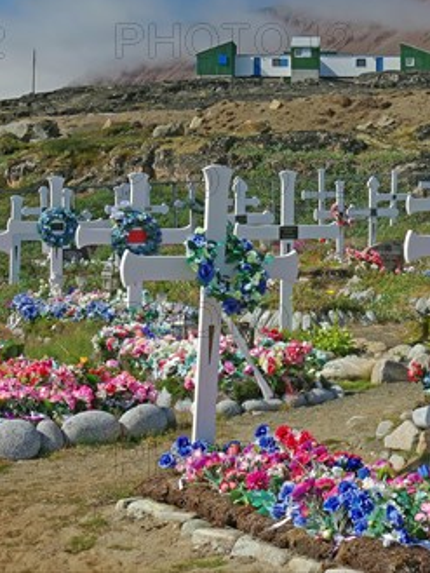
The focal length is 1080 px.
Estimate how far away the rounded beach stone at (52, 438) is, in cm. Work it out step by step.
Opposite edges: (46, 418), (54, 451)
Physical size ~ 30.0 cm
Size in the image = sqrt((54 - 46)**2 + (451 - 418)**2) = 34 px
Distance from the camera = focal length * physical size / size in the image = 1080 * 30.0 / 34 = 952.9 cm
